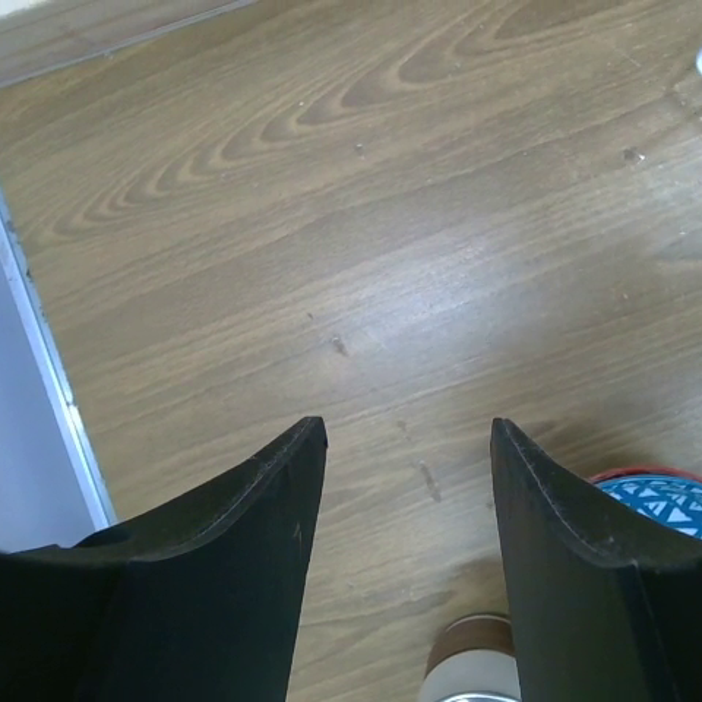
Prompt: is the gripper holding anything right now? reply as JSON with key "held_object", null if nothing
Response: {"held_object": null}

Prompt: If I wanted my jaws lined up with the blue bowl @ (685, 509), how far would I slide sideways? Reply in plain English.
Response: 10.7 cm to the right to line up with the blue bowl @ (685, 509).

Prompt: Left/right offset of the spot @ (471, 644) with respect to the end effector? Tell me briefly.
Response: 2.7 cm to the right, roughly.

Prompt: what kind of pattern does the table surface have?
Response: wood grain

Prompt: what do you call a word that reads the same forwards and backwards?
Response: a palindrome

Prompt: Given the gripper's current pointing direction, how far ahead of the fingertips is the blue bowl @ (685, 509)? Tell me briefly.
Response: Roughly 1.7 cm.

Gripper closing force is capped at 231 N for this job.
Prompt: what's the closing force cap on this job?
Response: The closing force is capped at 231 N.

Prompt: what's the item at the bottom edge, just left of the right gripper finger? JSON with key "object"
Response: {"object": "round brown and white item with a shiny metallic rim"}

